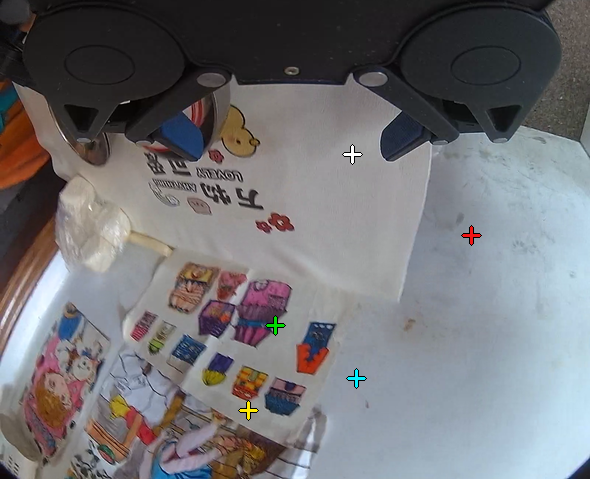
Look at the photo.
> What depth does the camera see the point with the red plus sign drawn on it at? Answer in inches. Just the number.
15.7
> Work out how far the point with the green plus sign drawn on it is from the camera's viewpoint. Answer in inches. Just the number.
14.9
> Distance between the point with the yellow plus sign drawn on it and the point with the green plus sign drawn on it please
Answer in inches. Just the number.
5.1
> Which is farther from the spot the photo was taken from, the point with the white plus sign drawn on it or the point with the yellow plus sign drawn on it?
point with the yellow plus sign drawn on it
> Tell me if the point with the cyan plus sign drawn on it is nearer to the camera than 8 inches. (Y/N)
N
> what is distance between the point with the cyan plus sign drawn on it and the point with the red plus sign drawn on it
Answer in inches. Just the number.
11.8
